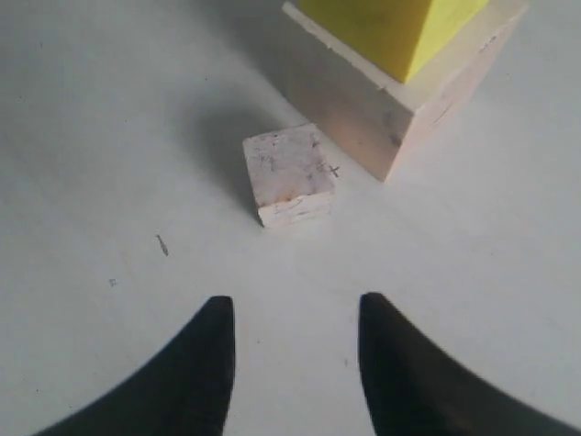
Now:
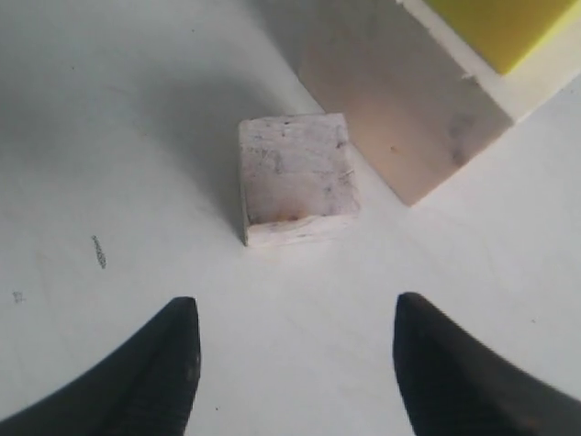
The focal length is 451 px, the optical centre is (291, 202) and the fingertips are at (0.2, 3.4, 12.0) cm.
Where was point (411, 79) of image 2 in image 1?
[351, 93]
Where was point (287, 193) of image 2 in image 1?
[281, 183]
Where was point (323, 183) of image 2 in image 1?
[306, 172]
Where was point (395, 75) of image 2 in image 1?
[342, 91]
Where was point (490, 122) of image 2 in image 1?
[403, 115]
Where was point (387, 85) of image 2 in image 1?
[340, 98]
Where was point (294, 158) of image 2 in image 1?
[283, 159]
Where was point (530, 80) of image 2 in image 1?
[425, 82]
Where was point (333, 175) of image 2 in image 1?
[312, 167]
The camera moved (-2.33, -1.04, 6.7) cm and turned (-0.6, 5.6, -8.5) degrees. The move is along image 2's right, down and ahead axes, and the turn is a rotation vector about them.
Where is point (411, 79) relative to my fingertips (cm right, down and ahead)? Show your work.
In image 1: (351, 93)
Lens distortion: small
Without the rotation = (351, 93) rotated by (0.6, -5.6, 8.5) degrees = (322, 96)
Shift in x = 322 − 411 = -89 px
Pixels from centre = 322 − 291 = 31 px
Depth = (focal length × move right − pixels from centre × move ahead) ÷ shift = (451 × (-2.33) − 31 × 6.7) ÷ (-89) = (-1050.83 − 207.7) ÷ (-89) = -1258.53 ÷ (-89) = 14.1 cm
Right of the camera = (x − centre x) × depth ÷ focal length = (411 − 291) × 14.1 ÷ 451 = 3.8 cm
Down from the camera = (y − centre y) × depth ÷ focal length = (79 − 202) × 14.1 ÷ 451 = -3.8 cm
From the fingertips = (right, down, depth) − fingertips = (3.8, -3.8, 14.1) − (0.2, 3.4, 12.0) = (3.6, -7.2, 2.1) cm
Would closing now pinch that exact spot? no
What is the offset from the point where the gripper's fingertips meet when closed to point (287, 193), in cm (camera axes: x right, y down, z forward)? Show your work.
In image 1: (281, 183)
Lens distortion: small
Without the rotation = (281, 183) rotated by (0.6, -5.6, 8.5) degrees = (240, 174)
Shift in x = 240 − 287 = -47 px
Pixels from centre = 240 − 291 = -51 px
Depth = (focal length × move right − pixels from centre × move ahead) ÷ shift = (451 × (-2.33) − (-51) × 6.7) ÷ (-47) = (-1050.83 − (-341.7)) ÷ (-47) = -709.13 ÷ (-47) = 15.1 cm
Right of the camera = (x − centre x) × depth ÷ focal length = (287 − 291) × 15.1 ÷ 451 = -0.1 cm
Down from the camera = (y − centre y) × depth ÷ focal length = (193 − 202) × 15.1 ÷ 451 = -0.3 cm
From the fingertips = (right, down, depth) − fingertips = (-0.1, -0.3, 15.1) − (0.2, 3.4, 12.0) = (-0.3, -3.7, 3.1) cm
Would closing now pinch that exact spot? no
